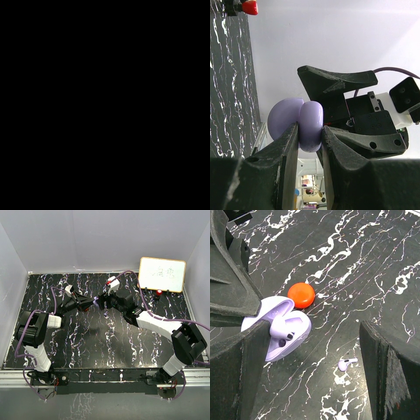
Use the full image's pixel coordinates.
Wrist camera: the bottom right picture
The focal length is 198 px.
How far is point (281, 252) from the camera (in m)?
0.426
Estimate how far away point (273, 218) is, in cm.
47.2
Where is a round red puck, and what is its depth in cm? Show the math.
Position in the image: (301, 294)
Edges: (294, 284), (309, 305)
Size in the image = √((309 − 294)² + (305 − 284)²) = 26 px
Real size ≈ 4.9 cm
Depth = focal length × real size ÷ size in the image = 198 × 4.9 ÷ 26 = 37.3 cm
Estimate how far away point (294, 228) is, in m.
0.452
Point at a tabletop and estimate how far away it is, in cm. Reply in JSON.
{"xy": [405, 269], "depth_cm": 38.4}
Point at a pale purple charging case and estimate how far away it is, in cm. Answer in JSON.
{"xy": [292, 329], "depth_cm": 15.5}
